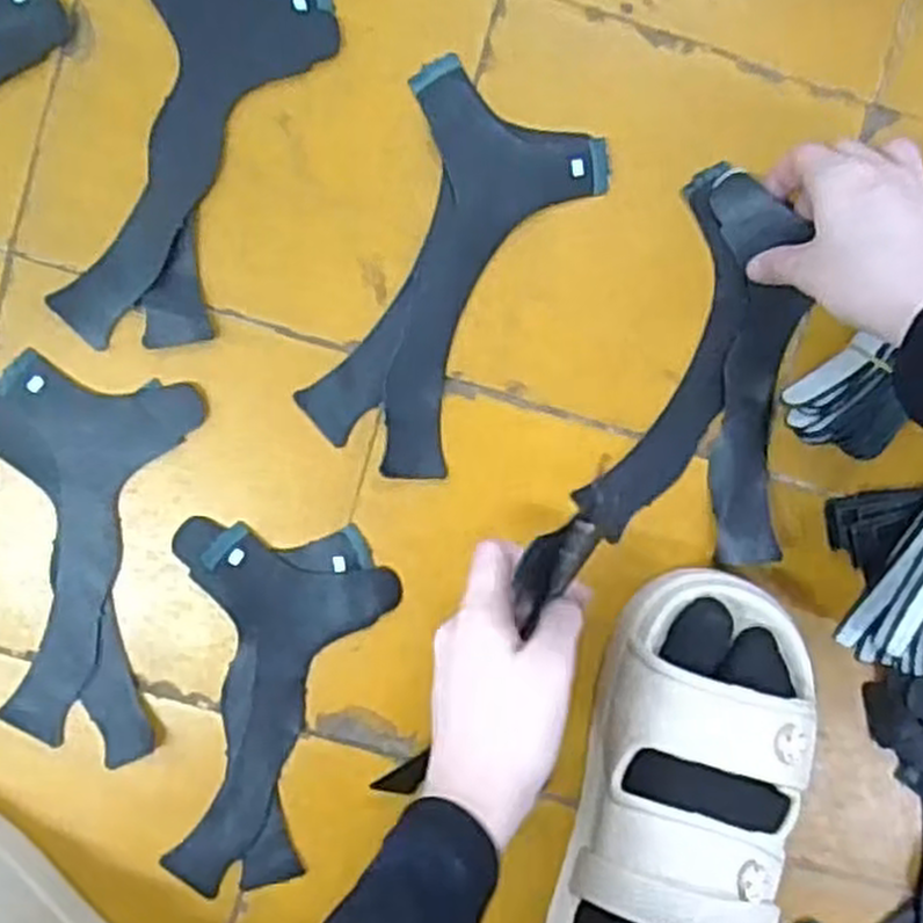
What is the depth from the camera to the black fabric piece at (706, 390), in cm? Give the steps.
Edge pixels: (691, 181), (615, 542)
True size parallel to the image plane ~ 19.2 cm
Size in pixels = sqrt((691 - 615)**2 + (542 - 181)**2) = 369 px
Focal length ~ 930 px
Distance = focal length * true size / size in pixels = 930 * 19.2 / 369 = 48.4 cm
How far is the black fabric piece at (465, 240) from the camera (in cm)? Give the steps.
Edge pixels: (579, 133), (385, 477)
True size parallel to the image plane ~ 20.5 cm
Size in pixels = sqrt((579 - 385)**2 + (477 - 133)**2) = 395 px
Distance = focal length * true size / size in pixels = 930 * 20.5 / 395 = 48.3 cm
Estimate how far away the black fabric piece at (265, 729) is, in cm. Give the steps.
Edge pixels: (216, 522), (204, 897)
True size parallel to the image plane ~ 20.2 cm
Size in pixels = sqrt((216 - 204)**2 + (897 - 522)**2) = 375 px
Distance = focal length * true size / size in pixels = 930 * 20.2 / 375 = 50.1 cm
